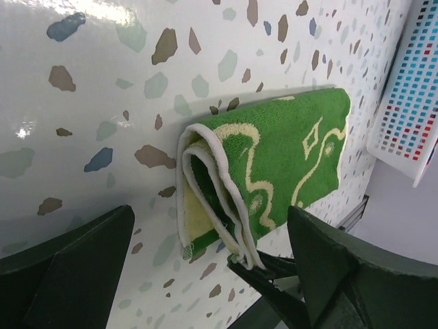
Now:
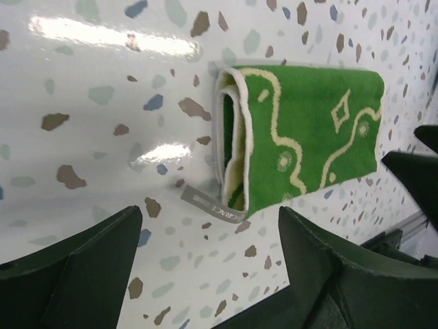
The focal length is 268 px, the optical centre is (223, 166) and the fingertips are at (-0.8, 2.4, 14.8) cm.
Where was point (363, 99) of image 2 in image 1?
[331, 121]
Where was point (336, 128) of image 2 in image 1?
[305, 155]
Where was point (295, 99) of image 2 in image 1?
[271, 141]
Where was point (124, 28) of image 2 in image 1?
[46, 59]
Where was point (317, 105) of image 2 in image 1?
[290, 140]
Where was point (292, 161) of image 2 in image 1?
[263, 202]
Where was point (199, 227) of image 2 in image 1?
[160, 288]
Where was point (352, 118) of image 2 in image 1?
[320, 142]
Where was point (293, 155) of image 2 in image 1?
[264, 195]
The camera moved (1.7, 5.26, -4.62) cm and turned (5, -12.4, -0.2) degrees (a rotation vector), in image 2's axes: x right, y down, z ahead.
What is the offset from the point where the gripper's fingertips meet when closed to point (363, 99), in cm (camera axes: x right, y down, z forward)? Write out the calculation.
Same point in image 1: (331, 121)
Lens distortion: small
With the camera's turn undone = (331, 121) rotated by (-5, 12.4, 0.2) degrees = (404, 141)
Shift in y = 141 - 99 = 42 px
Pixels from centre = 141 - 166 = -25 px
Depth = (focal length * move down - pixels from centre * move ahead) / shift = (268 * 5.26 - (-25) * (-4.62)) / 42 = (1409.68 - 115.5) / 42 = 1294.18 / 42 = 30.8 cm
Right of the camera ~ 16.4 cm
Down from the camera ~ -7.8 cm
Offset = (right, down, depth) - fingertips = (16.4, -7.8, 30.8) - (-0.8, 2.4, 14.8) = (17.2, -10.2, 16.0) cm
Would closing now pinch that exact spot? no
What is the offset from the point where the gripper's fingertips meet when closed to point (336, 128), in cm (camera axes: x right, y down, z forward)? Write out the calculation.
Same point in image 1: (305, 155)
Lens distortion: small
With the camera's turn undone = (305, 155) rotated by (-5, 12.4, 0.2) degrees = (374, 179)
Shift in y = 179 - 128 = 51 px
Pixels from centre = 179 - 166 = 13 px
Depth = (focal length * move down - pixels from centre * move ahead) / shift = (268 * 5.26 - 13 * (-4.62)) / 51 = (1409.68 - (-60.06)) / 51 = 1469.74 / 51 = 28.8 cm
Right of the camera = (x - centre x) * depth / focal length = (336 - 223) * 28.8 / 268 = 12.1 cm
Down from the camera = (y - centre y) * depth / focal length = (128 - 166) * 28.8 / 268 = -4.1 cm
Offset = (right, down, depth) - fingertips = (12.1, -4.1, 28.8) - (-0.8, 2.4, 14.8) = (12.9, -6.5, 14.0) cm
Would closing now pinch that exact spot? no
